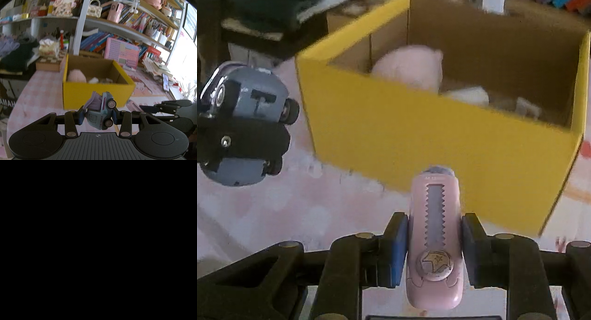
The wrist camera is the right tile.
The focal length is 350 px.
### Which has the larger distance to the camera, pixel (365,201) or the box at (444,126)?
Pixel (365,201)

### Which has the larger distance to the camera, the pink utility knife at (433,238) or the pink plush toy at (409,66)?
The pink plush toy

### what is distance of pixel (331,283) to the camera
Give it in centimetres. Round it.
7 cm

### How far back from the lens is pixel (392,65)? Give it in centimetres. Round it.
36 cm

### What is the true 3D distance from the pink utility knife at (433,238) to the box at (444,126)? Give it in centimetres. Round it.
14 cm

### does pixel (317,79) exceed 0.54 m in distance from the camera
No

